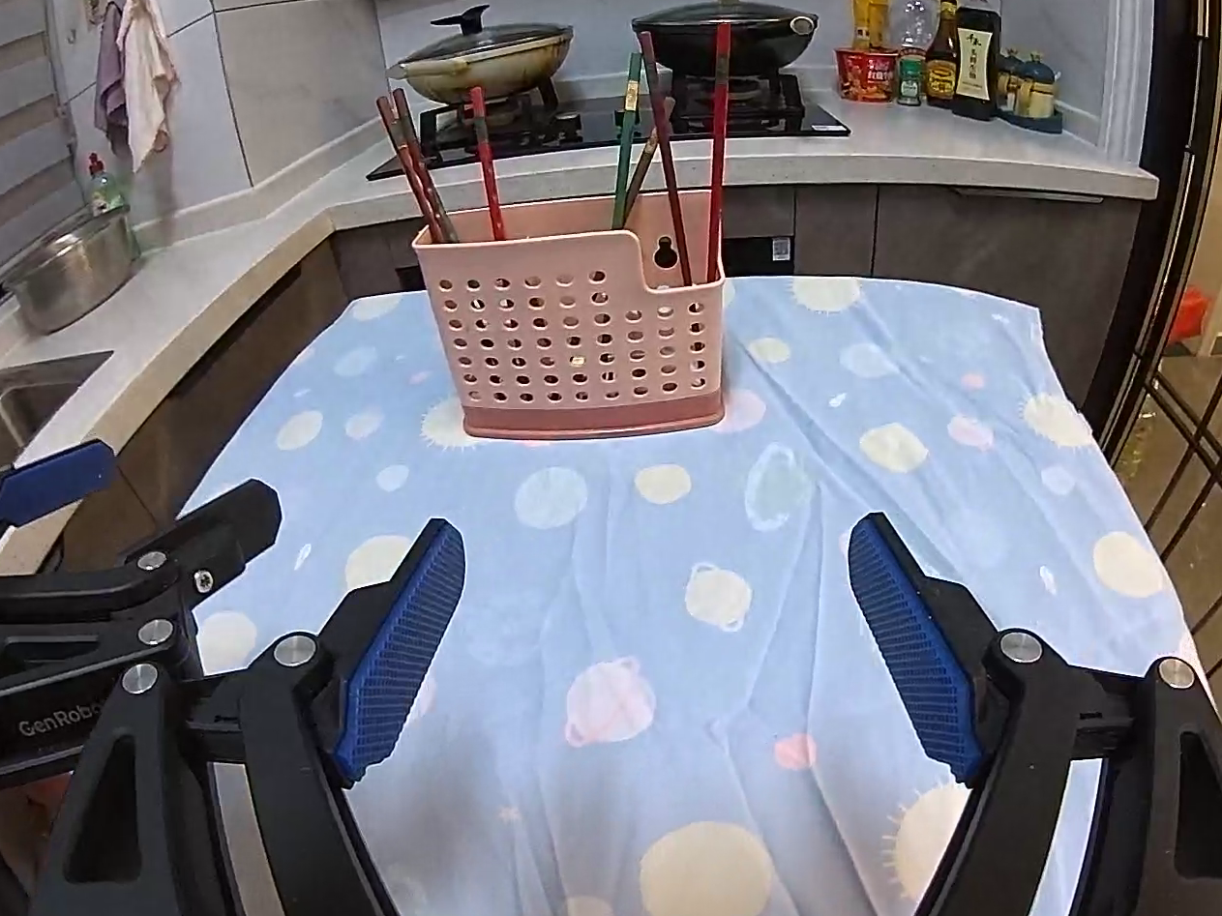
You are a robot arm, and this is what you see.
Prompt: Is the width of the pink perforated utensil holder @ x=564, y=339 above 300 mm? Write 1 for yes and 0 for no.
Response: 0

Prompt: Between the steel pot @ x=505, y=60 and the black hob @ x=532, y=122, what's the distance? In mm, please. Number only.
Response: 138

Prompt: How far apart, point to point, are the dark red chopstick @ x=478, y=100 and the pink perforated utensil holder @ x=564, y=339? In mm, please. Number only.
Response: 171

